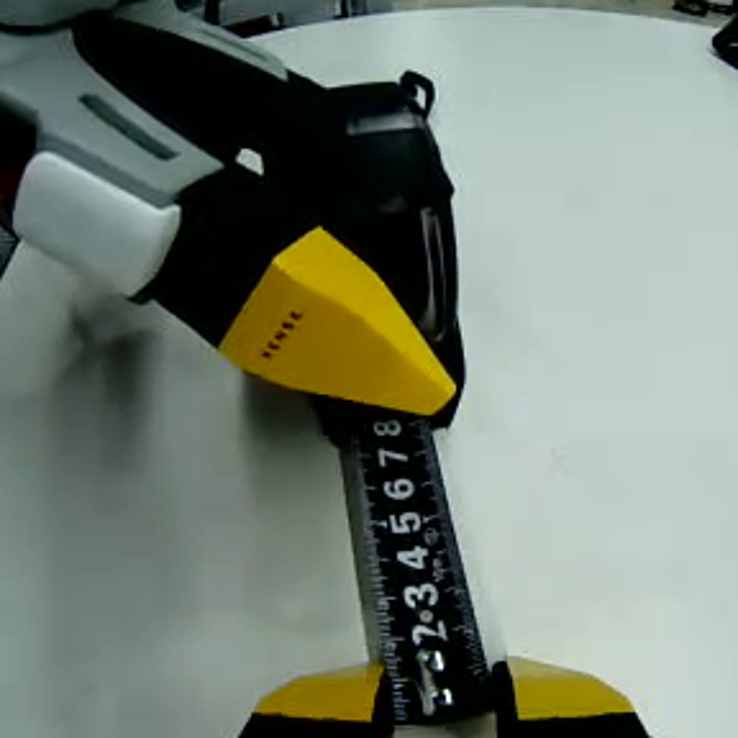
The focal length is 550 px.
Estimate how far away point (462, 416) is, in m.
0.17
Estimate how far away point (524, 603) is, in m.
0.13
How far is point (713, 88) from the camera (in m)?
0.33
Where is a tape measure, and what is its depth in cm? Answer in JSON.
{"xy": [413, 580], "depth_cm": 12.2}
